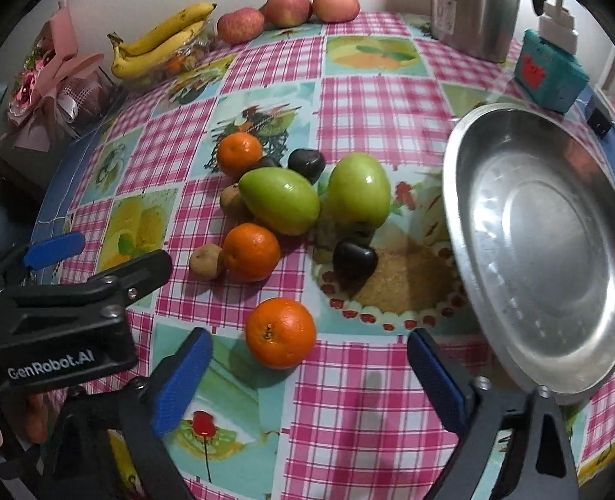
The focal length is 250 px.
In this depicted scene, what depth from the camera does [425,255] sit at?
0.476 ft

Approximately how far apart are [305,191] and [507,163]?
0.558ft

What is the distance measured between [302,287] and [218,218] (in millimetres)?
87

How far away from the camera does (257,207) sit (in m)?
0.139

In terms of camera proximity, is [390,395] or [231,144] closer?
[390,395]

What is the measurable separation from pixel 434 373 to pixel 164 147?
0.309m

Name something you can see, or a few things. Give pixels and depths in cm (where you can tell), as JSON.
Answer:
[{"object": "dark stem scar", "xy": [267, 333], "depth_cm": 11.7}, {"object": "teal box", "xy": [550, 75]}, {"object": "bench", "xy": [349, 388], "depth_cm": 12.8}, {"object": "steel kettle", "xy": [476, 16]}]

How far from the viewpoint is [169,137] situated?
0.239 m

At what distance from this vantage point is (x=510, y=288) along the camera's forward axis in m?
0.124

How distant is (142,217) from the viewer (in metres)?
0.208

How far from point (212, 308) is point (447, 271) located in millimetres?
158

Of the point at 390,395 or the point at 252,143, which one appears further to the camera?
the point at 252,143

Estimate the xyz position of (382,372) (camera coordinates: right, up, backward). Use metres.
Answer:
(0.044, -0.070, -0.128)

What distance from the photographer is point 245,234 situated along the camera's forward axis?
14.0 cm

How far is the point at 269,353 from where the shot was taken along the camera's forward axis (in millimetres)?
117

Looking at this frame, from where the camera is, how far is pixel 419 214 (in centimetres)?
15.4

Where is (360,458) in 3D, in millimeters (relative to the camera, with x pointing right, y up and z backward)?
(31, -120, -106)

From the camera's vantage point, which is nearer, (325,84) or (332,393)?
(332,393)
